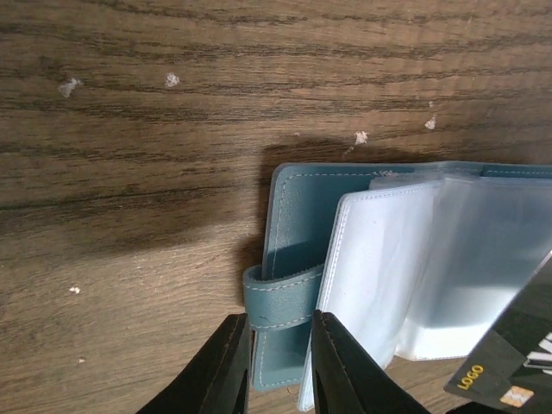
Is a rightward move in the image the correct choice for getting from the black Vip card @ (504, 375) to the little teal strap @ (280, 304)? no
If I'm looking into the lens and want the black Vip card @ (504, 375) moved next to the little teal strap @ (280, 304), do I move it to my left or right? right
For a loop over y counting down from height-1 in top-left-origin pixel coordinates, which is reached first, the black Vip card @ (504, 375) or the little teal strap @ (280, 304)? the black Vip card
